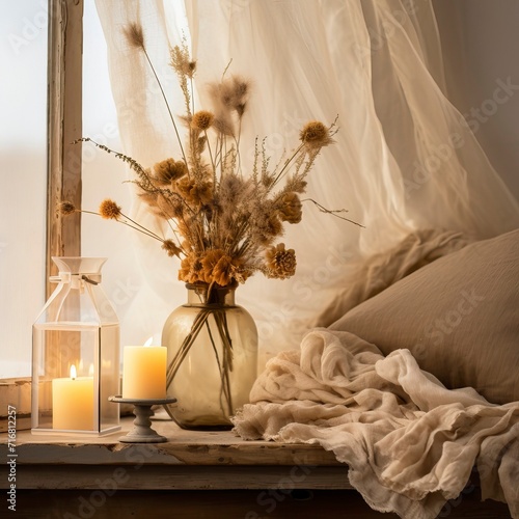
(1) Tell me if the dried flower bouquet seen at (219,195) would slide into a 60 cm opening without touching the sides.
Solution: Yes
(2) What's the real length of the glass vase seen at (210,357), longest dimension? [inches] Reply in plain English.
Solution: The longest visible dimension of the glass vase seen at (210,357) is 9 in.
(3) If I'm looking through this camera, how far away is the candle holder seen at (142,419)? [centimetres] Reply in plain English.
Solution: From where the picture was taken, the candle holder seen at (142,419) is about 191 cm away.
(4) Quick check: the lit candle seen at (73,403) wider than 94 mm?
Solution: No
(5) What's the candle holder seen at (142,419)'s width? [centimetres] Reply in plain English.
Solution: In reality, the candle holder seen at (142,419) is 10 cm wide.
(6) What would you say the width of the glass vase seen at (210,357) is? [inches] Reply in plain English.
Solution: From the image, the width of the glass vase seen at (210,357) is estimated at 6 in.
